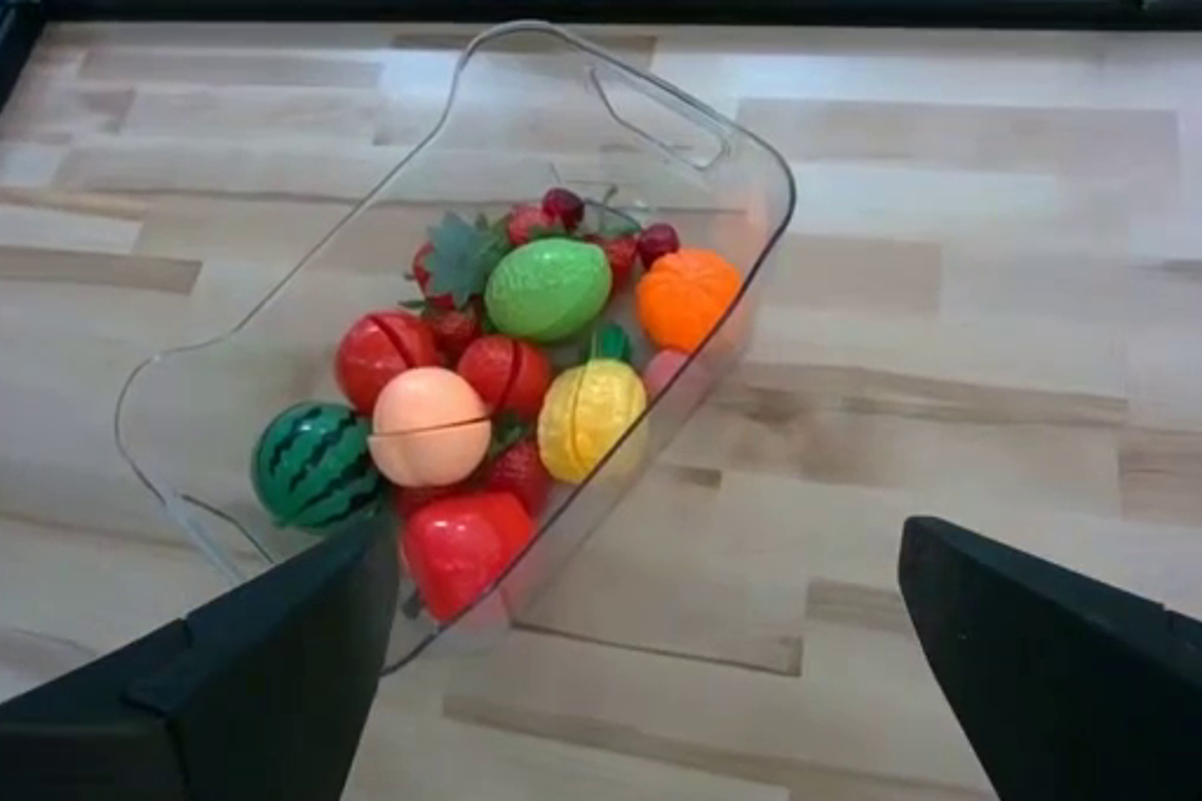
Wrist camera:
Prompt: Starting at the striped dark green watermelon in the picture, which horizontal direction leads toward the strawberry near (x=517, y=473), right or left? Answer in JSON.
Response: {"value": "right"}

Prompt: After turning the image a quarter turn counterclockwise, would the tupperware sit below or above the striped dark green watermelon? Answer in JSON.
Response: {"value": "above"}

